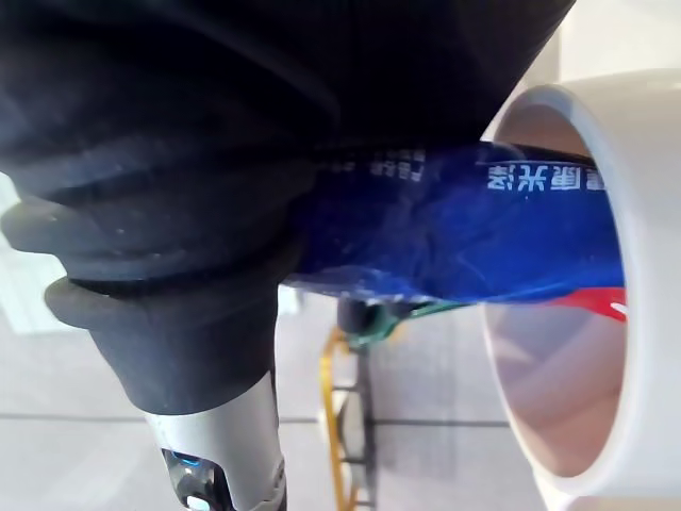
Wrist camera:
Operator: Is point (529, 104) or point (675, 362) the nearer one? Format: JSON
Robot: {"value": "point (675, 362)"}
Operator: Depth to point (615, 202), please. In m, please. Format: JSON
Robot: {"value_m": 0.063}
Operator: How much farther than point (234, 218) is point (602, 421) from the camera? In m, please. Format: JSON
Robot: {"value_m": 0.057}
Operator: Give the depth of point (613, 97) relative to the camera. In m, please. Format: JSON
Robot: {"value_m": 0.073}
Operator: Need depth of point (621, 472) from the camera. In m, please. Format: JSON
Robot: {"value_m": 0.072}
